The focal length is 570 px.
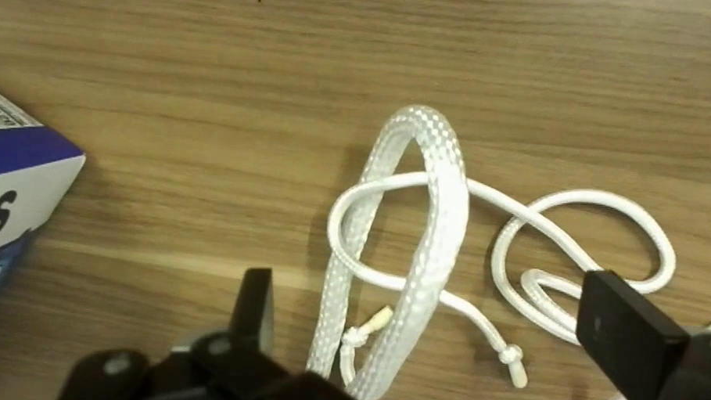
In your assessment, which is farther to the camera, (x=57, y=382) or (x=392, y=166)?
(x=57, y=382)

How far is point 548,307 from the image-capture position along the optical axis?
0.929ft

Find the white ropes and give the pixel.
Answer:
(449, 200)

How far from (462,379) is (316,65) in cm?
17.7

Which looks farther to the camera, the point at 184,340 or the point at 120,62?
the point at 184,340

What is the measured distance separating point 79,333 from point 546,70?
0.888 ft

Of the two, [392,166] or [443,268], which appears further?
[392,166]

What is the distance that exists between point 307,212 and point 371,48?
85 millimetres

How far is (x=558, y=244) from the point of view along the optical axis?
0.29 metres

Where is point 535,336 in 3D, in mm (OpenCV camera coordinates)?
(91, 70, 298)

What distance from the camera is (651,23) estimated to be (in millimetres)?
270

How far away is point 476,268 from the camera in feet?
0.96

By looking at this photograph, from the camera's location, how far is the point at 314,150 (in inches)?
11.01

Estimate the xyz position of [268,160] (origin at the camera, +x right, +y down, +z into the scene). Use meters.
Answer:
(-0.043, -0.019, 0.280)

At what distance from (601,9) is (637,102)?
46 mm

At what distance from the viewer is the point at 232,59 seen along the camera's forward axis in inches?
10.67

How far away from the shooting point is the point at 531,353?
0.984 feet

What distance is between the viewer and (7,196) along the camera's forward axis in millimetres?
222
